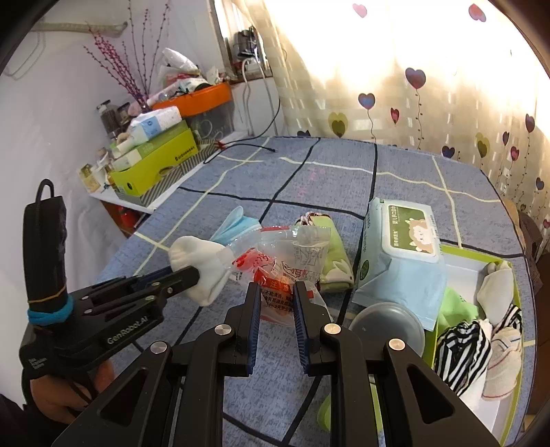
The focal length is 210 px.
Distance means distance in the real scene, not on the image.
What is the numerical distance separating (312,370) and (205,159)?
0.650 m

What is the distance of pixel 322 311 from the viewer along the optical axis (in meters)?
0.093

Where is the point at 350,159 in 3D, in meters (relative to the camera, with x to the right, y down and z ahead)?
(0.177, -0.173, 0.446)

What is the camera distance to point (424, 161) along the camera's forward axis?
1.325ft

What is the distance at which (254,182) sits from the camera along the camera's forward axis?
43.1cm

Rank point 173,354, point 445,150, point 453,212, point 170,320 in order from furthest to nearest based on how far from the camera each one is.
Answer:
point 445,150 > point 453,212 > point 170,320 > point 173,354

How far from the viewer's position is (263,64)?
21.78 inches

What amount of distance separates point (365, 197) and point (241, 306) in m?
0.319

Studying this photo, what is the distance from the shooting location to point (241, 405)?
160 millimetres

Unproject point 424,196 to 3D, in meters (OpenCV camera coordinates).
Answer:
(0.281, -0.070, 0.321)

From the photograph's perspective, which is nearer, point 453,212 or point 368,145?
point 453,212

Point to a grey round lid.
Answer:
[388,327]

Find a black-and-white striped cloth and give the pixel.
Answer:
(461,351)

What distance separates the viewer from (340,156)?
45.9 centimetres

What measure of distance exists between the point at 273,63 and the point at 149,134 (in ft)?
1.289

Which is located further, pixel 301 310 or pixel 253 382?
pixel 253 382

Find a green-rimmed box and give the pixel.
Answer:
[474,250]

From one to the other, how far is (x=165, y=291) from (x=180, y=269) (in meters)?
0.033

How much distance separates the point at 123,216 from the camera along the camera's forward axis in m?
0.866

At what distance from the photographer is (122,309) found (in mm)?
105
